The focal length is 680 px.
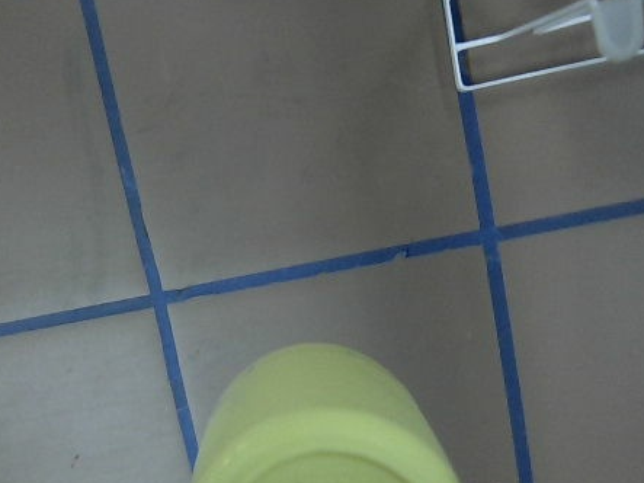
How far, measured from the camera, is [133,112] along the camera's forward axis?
474 millimetres

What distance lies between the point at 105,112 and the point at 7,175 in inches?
3.48

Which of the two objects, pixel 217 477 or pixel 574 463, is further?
pixel 574 463

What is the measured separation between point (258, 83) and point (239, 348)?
18.8 centimetres

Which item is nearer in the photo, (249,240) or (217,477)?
(217,477)

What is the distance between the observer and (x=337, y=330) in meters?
0.484

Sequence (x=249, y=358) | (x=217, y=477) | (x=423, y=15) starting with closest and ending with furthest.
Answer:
(x=217, y=477)
(x=423, y=15)
(x=249, y=358)

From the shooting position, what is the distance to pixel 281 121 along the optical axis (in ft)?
1.540

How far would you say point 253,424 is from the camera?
13.5 centimetres

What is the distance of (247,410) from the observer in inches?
5.74

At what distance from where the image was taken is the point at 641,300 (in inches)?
18.45

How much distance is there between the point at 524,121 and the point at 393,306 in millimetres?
150

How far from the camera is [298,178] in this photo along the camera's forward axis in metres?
0.473

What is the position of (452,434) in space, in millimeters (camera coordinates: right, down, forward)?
(94, 139, 487)

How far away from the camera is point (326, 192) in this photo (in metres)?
0.473

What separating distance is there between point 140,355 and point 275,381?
0.364 metres

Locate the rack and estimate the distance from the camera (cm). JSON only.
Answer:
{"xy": [561, 35], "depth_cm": 45.2}

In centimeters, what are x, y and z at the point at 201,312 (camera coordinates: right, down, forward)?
(-8.8, 5.2, 48.8)
